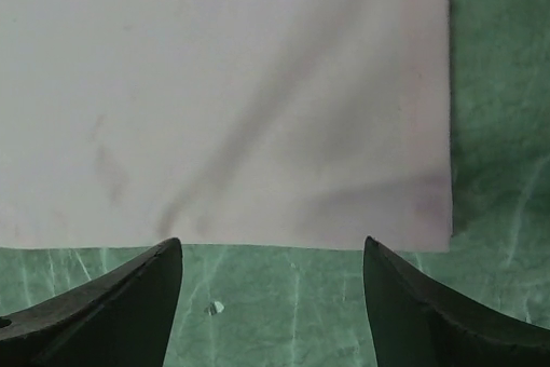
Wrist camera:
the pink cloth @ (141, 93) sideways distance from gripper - Left: 7 cm.
